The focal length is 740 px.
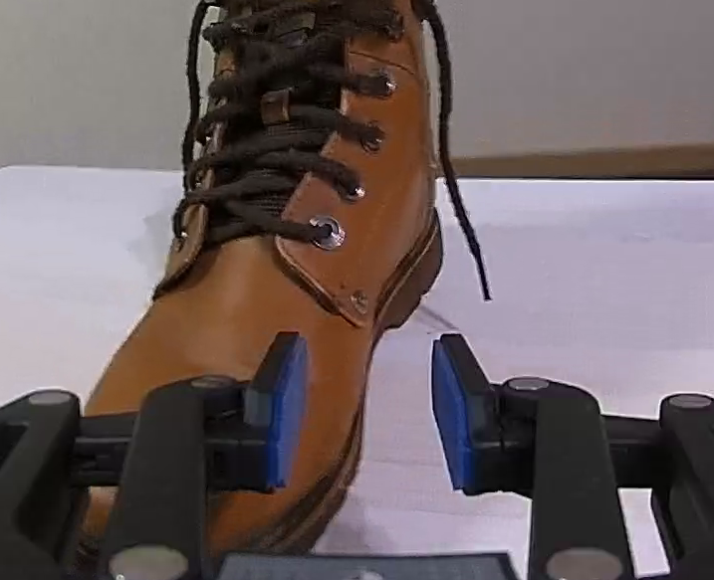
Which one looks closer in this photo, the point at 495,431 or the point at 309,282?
the point at 495,431

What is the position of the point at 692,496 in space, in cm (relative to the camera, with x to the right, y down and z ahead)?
(4.0, 2.6, 8.0)

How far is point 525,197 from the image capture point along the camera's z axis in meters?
0.447

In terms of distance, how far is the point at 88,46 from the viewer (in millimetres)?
1828

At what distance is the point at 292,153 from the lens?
24.2cm

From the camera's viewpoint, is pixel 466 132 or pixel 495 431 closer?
pixel 495 431

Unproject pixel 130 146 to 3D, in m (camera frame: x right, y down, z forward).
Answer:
(-0.633, -0.389, 1.977)

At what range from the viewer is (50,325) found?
374 mm

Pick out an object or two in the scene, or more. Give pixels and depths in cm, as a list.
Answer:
- tan leather boot (265,303): 23.5 cm

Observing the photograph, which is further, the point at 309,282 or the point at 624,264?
the point at 624,264

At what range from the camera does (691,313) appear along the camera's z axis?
1.041ft

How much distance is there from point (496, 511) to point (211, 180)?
152 mm

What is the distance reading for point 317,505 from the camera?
0.751ft

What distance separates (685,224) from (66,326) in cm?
34.3

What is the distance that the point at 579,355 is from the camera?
0.305m

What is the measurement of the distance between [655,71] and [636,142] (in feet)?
0.674

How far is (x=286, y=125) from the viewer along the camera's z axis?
0.816ft

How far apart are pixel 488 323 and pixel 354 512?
124mm
